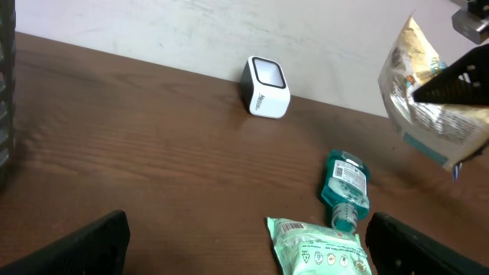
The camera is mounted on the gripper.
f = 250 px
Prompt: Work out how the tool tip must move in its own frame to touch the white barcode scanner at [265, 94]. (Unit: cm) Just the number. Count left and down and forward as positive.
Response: -3.7, 6.6, 40.7

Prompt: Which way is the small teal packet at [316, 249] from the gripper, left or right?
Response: right

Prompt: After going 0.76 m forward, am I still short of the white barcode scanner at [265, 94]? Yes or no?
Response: no

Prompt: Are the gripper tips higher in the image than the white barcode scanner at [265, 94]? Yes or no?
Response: no

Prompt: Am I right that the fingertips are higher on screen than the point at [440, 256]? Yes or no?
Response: yes

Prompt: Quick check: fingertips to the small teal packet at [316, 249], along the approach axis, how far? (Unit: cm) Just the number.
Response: 11.3

